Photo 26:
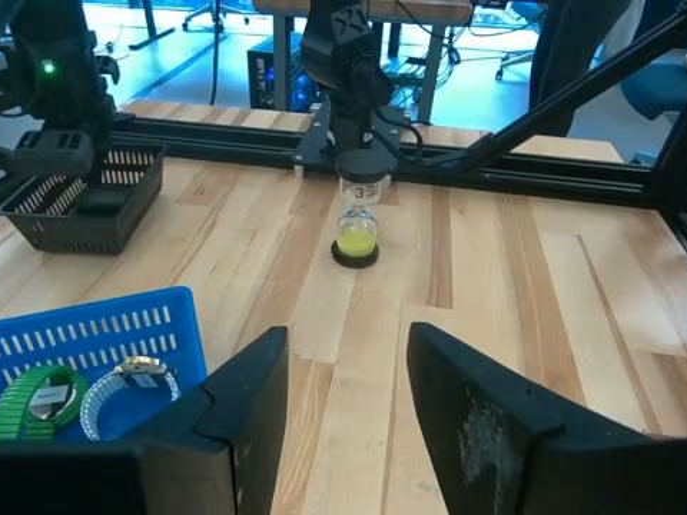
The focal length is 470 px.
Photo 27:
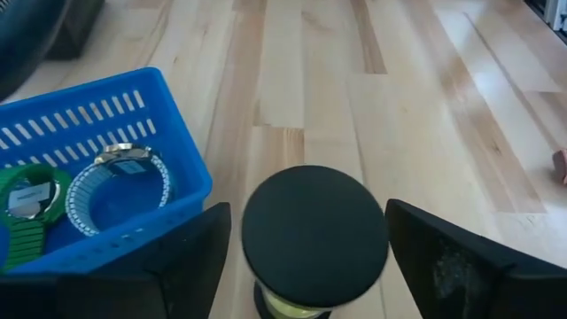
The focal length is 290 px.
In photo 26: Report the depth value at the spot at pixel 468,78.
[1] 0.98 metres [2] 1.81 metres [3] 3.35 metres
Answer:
3
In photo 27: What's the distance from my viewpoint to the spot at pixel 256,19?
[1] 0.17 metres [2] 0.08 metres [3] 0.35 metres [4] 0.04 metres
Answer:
3
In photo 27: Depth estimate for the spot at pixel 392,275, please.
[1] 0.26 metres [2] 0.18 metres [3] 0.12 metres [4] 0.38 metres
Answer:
2
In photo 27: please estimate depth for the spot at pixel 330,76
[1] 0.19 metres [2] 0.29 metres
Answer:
2
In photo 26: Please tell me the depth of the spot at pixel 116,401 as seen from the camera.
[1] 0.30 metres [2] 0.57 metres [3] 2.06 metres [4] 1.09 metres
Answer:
1
